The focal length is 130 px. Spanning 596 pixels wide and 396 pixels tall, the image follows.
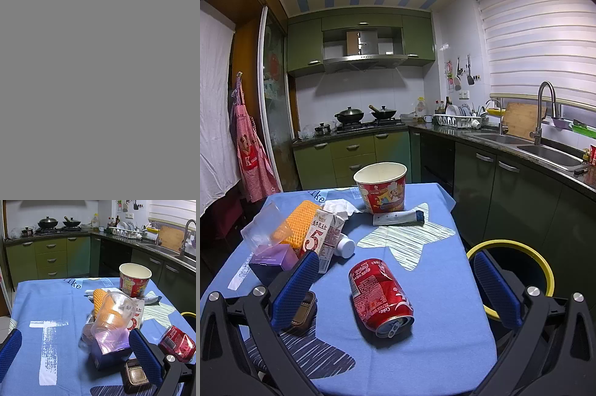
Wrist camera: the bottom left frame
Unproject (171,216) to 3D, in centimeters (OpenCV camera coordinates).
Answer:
(100.5, -100.8, 124.8)

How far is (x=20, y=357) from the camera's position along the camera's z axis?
0.255 m

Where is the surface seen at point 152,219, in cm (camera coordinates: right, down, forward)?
(83.5, -107.4, 151.1)

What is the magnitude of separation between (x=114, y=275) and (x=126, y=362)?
4.826 feet

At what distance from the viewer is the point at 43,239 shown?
1.531 meters

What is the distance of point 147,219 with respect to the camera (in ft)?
5.068

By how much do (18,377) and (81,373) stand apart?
14.3 cm

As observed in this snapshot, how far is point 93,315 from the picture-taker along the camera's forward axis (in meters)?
0.345

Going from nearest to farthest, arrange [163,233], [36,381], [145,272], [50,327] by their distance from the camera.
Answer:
[36,381] < [50,327] < [145,272] < [163,233]

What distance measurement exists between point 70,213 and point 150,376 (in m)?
2.503

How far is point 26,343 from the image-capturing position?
29.3 cm

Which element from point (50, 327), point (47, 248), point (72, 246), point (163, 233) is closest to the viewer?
point (50, 327)

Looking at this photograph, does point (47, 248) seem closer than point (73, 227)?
Yes

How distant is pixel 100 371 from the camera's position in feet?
0.874

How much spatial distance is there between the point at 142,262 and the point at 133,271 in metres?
0.756

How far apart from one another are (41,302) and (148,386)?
43.2 cm

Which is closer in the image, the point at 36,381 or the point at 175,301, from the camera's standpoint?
the point at 36,381

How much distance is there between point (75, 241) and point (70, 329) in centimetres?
171.7

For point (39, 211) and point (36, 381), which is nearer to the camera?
point (36, 381)

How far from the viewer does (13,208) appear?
1.396 m

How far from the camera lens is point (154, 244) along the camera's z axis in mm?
1442

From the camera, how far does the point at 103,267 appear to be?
1825 mm

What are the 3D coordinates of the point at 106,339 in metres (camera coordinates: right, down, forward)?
(0.019, 0.082, 0.251)
